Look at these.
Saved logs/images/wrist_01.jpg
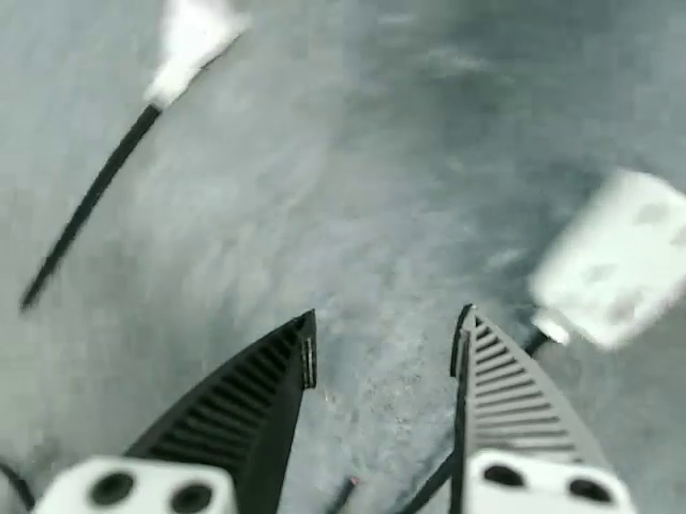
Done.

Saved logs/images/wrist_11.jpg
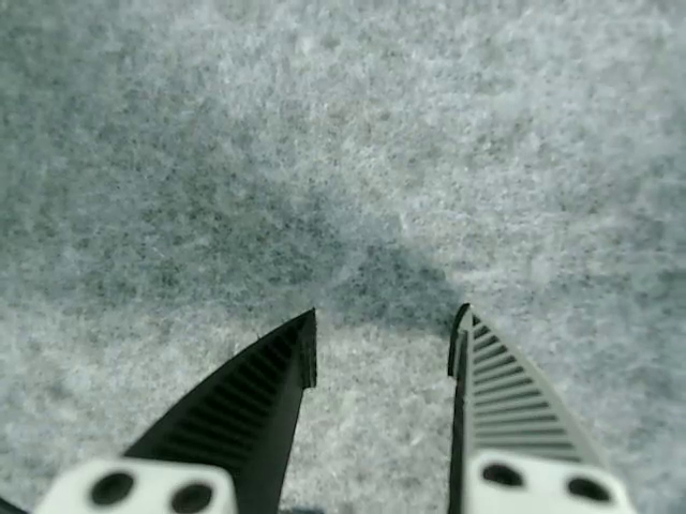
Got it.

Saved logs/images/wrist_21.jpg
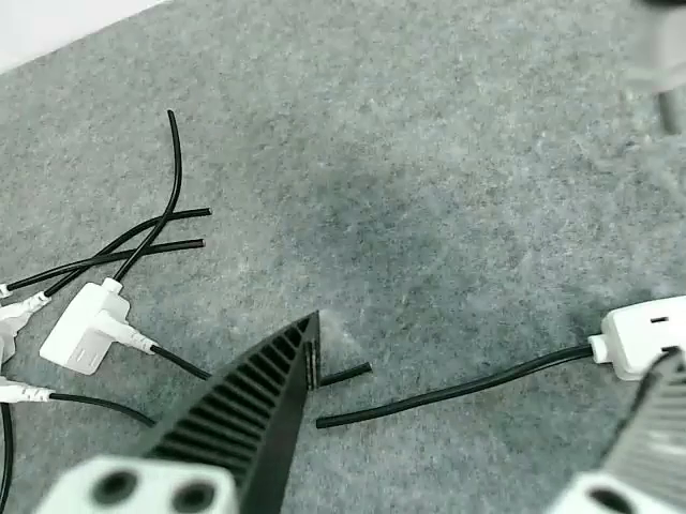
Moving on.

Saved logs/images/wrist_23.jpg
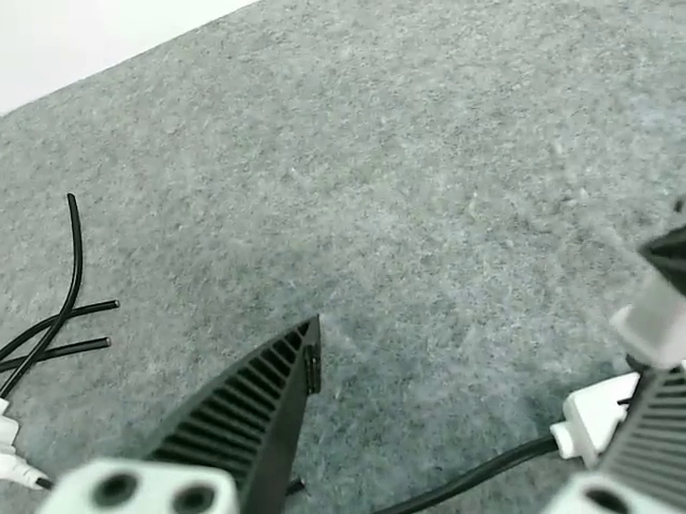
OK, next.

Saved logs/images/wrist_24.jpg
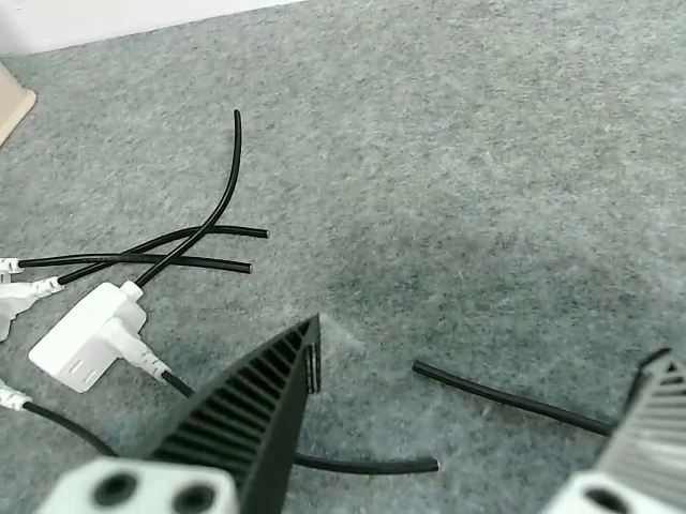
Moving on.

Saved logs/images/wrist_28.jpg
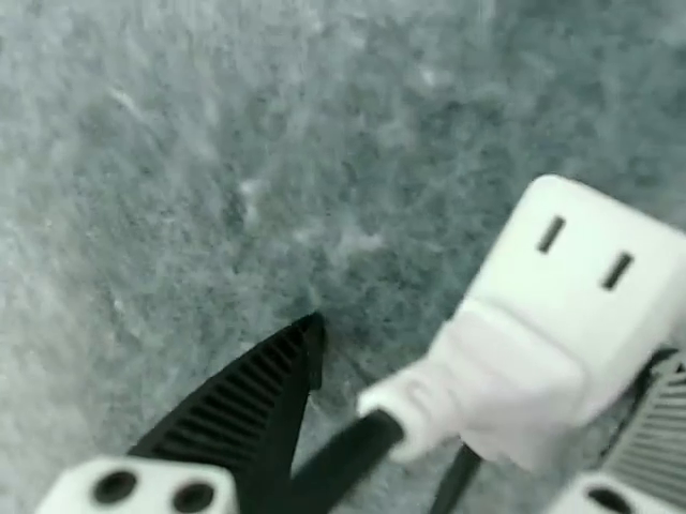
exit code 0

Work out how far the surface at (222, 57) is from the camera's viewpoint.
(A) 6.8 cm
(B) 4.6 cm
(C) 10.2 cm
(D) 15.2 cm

C

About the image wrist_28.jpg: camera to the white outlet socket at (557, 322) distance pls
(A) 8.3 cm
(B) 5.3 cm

A

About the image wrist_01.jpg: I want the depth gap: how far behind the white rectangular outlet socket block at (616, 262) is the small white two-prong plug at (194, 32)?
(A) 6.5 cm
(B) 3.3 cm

B

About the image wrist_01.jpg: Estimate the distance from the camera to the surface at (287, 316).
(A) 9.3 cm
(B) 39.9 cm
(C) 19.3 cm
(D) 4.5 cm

C

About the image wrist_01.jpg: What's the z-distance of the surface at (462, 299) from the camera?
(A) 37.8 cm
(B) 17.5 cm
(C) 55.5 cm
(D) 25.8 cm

B

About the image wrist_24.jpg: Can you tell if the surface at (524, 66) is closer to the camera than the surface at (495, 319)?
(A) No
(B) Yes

A

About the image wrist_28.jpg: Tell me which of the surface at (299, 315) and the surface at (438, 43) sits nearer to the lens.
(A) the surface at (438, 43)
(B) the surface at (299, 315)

A

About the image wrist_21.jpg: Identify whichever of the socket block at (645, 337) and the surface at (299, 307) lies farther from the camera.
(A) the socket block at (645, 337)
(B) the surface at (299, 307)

B

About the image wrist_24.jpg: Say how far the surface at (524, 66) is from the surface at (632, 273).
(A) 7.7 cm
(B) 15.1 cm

B

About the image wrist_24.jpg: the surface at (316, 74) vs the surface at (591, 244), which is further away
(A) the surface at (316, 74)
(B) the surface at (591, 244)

A

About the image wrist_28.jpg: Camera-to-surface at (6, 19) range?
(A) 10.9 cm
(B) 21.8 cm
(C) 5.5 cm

A

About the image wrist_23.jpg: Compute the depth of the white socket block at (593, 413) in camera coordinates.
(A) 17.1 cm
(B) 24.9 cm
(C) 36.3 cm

A

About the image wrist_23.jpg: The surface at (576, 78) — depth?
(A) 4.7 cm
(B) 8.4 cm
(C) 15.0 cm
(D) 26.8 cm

D

